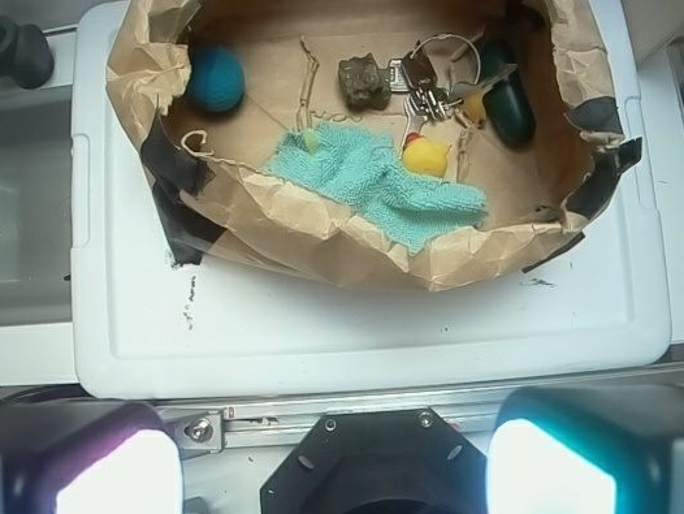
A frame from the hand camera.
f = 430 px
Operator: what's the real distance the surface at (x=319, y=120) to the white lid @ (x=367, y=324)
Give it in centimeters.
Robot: roughly 14.5 centimeters
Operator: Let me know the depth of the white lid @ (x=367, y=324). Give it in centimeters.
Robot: roughly 27.7 centimeters
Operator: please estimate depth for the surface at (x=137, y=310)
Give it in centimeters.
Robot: roughly 27.6 centimeters
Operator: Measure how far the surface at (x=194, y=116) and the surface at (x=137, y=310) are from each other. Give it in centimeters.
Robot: roughly 13.8 centimeters
